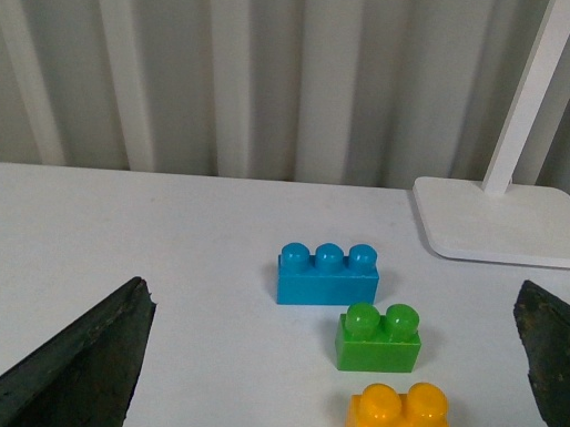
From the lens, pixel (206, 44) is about 60.5 centimeters away.
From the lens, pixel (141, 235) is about 53.2 centimeters away.
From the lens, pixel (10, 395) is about 6.4 centimeters away.
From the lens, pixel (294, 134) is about 67.5 centimeters away.
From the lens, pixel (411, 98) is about 62.9 centimeters away.
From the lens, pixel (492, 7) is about 55.2 centimeters away.
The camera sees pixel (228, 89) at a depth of 62.0 centimeters.
